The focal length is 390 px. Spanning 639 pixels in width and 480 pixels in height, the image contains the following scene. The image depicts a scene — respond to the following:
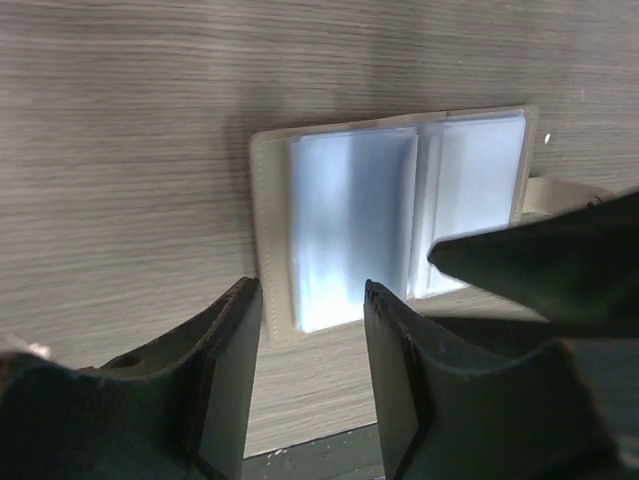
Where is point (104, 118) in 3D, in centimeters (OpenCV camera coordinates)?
(-8.0, -4.5, 14.3)

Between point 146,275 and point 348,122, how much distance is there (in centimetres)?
11.2

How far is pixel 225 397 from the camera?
9.2cm

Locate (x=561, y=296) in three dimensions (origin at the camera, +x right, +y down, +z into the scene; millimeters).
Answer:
(89, 20, 143)

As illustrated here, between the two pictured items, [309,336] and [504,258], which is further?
[309,336]

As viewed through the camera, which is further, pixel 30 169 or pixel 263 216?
pixel 263 216

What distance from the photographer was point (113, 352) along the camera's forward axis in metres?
0.179

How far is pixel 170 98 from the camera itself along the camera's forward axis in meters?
0.148

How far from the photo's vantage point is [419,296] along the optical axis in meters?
0.219

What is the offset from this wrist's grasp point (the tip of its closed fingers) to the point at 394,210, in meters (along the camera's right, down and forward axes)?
(0.040, -0.034, 0.043)

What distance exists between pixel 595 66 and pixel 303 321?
0.211 m

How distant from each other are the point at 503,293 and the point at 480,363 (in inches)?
3.71

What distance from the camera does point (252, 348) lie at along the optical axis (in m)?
0.128

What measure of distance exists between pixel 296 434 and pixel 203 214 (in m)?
0.154

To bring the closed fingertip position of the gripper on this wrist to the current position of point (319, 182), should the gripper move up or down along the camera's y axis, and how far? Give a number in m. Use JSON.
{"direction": "up", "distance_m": 0.045}

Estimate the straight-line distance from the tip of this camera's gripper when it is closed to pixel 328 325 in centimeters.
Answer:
7.0

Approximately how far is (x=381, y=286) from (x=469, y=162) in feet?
0.327

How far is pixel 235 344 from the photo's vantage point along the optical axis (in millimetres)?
102

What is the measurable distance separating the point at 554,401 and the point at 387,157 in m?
0.152

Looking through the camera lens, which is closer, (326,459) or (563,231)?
(563,231)

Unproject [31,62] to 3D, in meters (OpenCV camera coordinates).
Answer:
(-0.097, -0.060, 0.130)

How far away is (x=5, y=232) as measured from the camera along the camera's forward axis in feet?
0.478

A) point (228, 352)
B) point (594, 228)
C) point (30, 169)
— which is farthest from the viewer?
point (30, 169)

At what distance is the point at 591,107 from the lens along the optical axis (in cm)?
22.3

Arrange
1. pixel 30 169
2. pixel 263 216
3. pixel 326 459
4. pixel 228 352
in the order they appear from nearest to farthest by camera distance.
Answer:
pixel 228 352 < pixel 30 169 < pixel 263 216 < pixel 326 459

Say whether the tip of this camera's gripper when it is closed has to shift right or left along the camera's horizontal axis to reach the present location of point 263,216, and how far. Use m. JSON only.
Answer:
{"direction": "left", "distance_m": 0.023}

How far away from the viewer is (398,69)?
0.574 ft
